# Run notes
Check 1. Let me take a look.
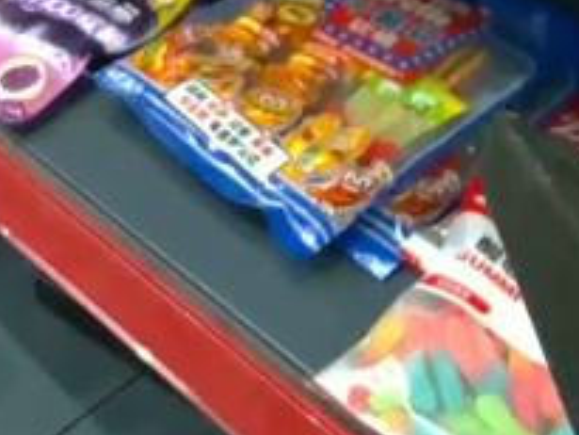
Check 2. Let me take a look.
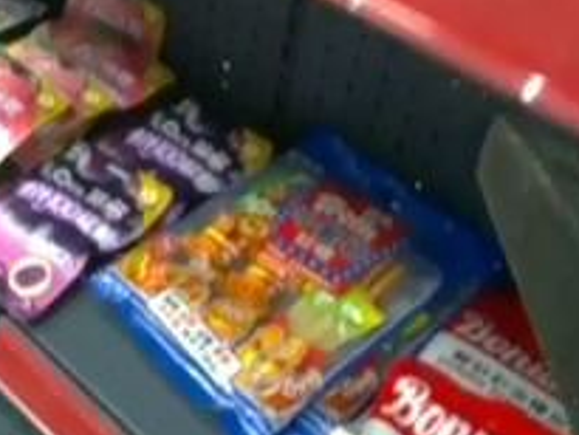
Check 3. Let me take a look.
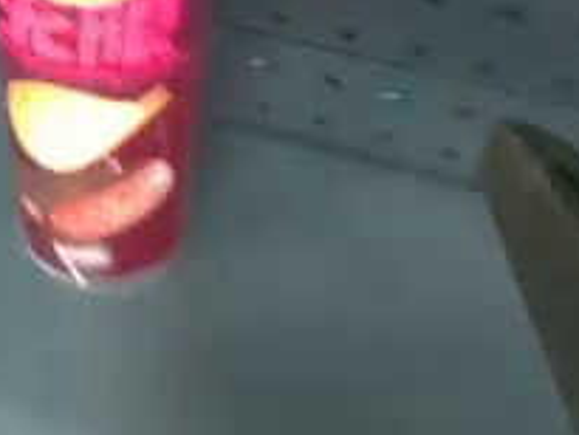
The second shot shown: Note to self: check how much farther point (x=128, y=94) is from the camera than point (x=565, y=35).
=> 54.4 centimetres
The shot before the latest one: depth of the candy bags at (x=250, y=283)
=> 62.1 centimetres
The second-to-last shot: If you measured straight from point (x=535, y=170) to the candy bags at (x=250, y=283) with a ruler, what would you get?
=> 50.2 centimetres
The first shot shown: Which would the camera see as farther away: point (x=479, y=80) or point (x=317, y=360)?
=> point (x=479, y=80)
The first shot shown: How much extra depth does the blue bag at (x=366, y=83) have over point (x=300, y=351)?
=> 7.4 centimetres
